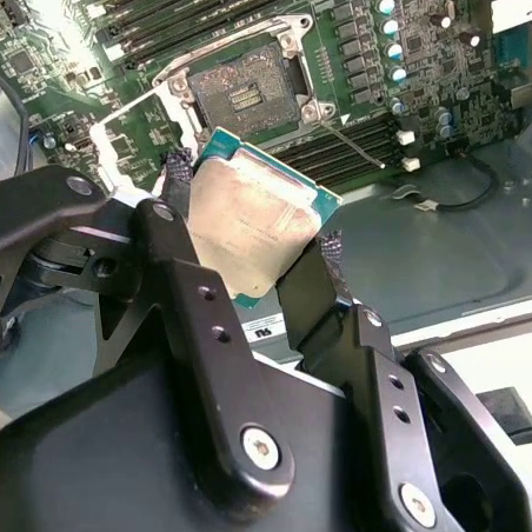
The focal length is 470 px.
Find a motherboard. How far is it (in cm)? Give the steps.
Pixel: (351, 75)
Opposite edges: (11, 82), (526, 82)
Size in pixels = 526 - 11 = 515 px
Actual size: about 31.2 cm
Distance from the camera = focal length * actual size / size in pixels = 470 * 31.2 / 515 = 28.5 cm
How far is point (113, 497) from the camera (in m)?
0.054
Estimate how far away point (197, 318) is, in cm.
7.8
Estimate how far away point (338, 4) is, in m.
0.265
